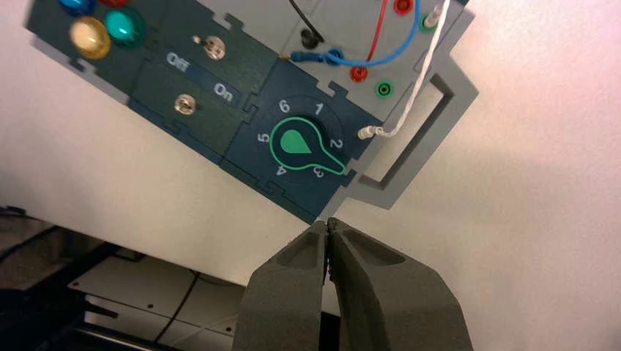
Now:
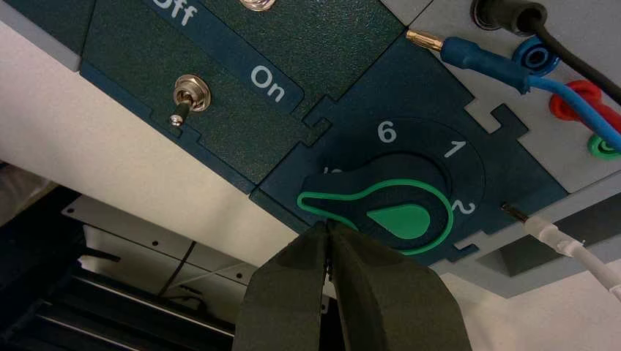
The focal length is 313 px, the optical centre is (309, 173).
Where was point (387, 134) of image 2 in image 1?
[285, 107]
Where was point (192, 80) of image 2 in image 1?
[186, 95]
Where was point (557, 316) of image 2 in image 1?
[482, 277]
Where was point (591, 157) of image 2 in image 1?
[380, 99]
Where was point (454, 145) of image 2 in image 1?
[318, 106]
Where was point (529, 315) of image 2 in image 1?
[463, 283]
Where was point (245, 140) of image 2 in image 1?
[214, 126]
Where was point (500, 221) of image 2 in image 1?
[358, 148]
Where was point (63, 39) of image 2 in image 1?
[122, 88]
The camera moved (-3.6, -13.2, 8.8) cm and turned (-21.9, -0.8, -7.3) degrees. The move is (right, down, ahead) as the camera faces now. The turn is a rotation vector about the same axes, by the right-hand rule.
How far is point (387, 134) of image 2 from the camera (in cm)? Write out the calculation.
Match in image 1: (285, 107)
Lens distortion: small
Corrected for the turn = (285, 107) rotated by (21.9, 0.8, 7.3) degrees = (304, -39)
Disparity in y = -39 − 134 = -173 px
Pixels from centre = -39 − 173 = -212 px
Depth = (focal length × move down − pixels from centre × move ahead) / disparity = (313 × (-13.2) − (-212) × 8.8) / (-173) = (-4131.6 − (-1865.6)) / (-173) = -2266 / (-173) = 13.1 cm
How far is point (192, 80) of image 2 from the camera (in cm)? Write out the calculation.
Match in image 1: (186, 95)
Lens distortion: small
Corrected for the turn = (186, 95) rotated by (21.9, 0.8, 7.3) degrees = (188, -72)
Disparity in y = -72 − 80 = -152 px
Pixels from centre = -72 − 173 = -245 px
Depth = (focal length × move down − pixels from centre × move ahead) / disparity = (313 × (-13.2) − (-245) × 8.8) / (-152) = (-4131.6 − (-2156)) / (-152) = -1975.6 / (-152) = 13.0 cm
